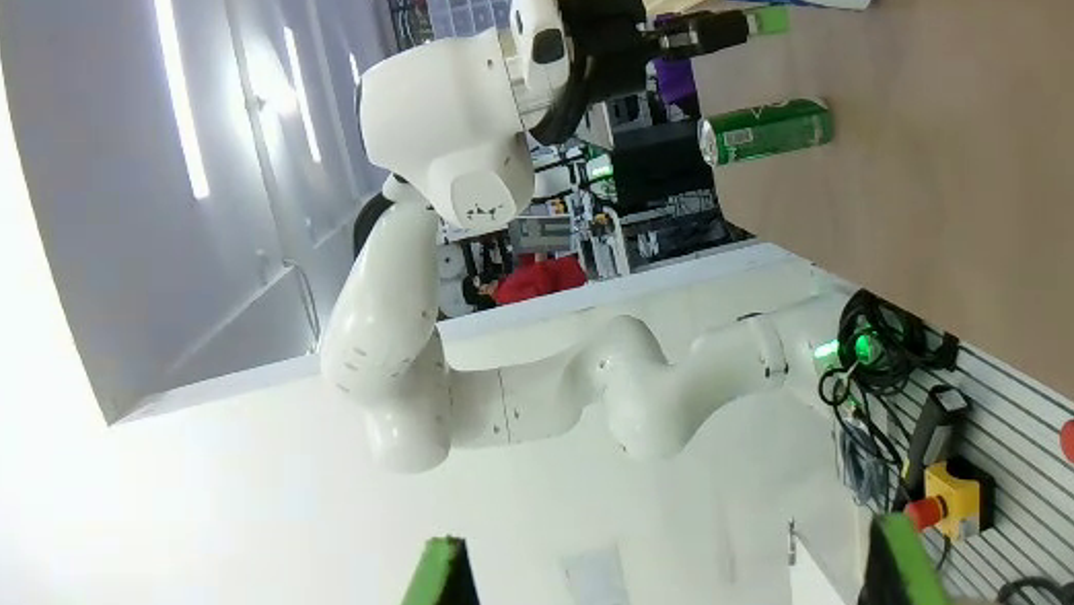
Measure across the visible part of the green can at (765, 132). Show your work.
Real span ≈ 5.0 cm
Edge pixels: (761, 107), (770, 156)
Span in pixels = √((770 − 761)² + (156 − 107)²) = 50 px
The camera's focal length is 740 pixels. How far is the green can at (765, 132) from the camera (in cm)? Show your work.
Depth = focal length × real span / span in pixels = 740 × 5.0 / 50 = 74.0 cm
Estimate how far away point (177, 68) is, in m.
2.814
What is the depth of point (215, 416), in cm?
191.1
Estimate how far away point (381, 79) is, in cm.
54.5
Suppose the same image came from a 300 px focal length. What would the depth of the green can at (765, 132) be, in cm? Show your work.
Depth = focal length × real span / span in pixels = 300 × 5.0 / 50 = 30.0 cm
